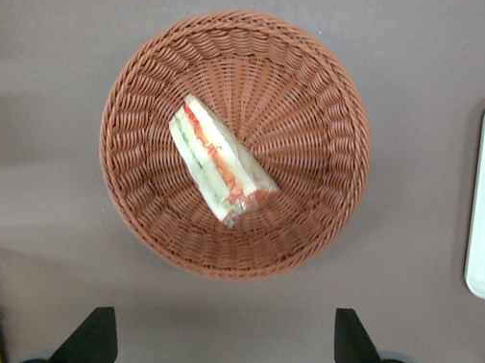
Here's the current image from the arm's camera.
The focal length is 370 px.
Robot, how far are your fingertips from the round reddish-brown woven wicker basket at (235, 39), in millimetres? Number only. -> 310
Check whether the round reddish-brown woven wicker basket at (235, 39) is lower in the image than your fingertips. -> no
